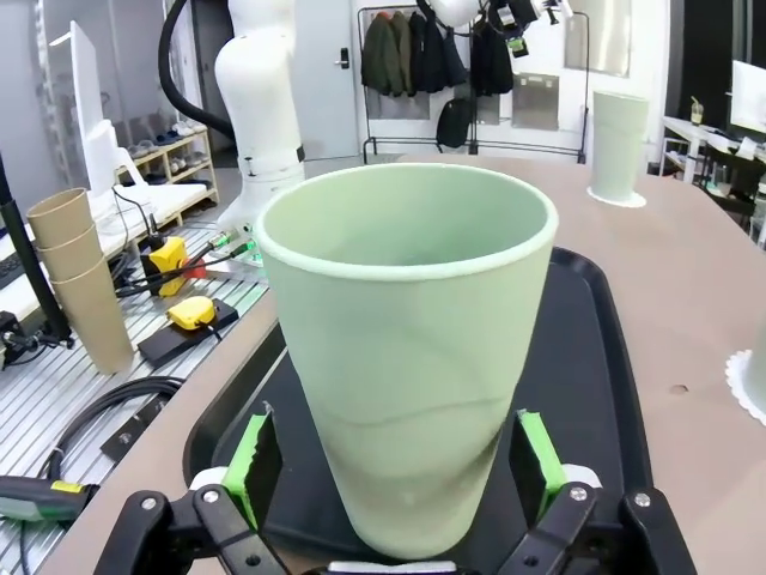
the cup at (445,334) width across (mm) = 69
